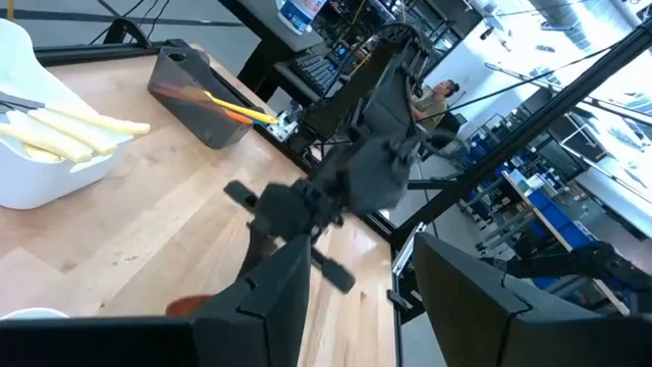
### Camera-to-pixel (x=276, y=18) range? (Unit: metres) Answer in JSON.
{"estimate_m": 1.11}

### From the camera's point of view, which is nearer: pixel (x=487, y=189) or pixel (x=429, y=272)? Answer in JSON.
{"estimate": "pixel (x=429, y=272)"}

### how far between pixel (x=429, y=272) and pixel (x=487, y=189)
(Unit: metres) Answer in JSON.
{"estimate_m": 5.58}

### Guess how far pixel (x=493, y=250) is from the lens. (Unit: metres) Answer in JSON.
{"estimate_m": 4.26}

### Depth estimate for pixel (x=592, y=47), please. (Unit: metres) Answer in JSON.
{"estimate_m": 4.21}

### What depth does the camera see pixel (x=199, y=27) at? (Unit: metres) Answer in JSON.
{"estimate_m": 3.26}

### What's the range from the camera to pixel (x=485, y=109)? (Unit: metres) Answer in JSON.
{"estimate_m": 5.02}

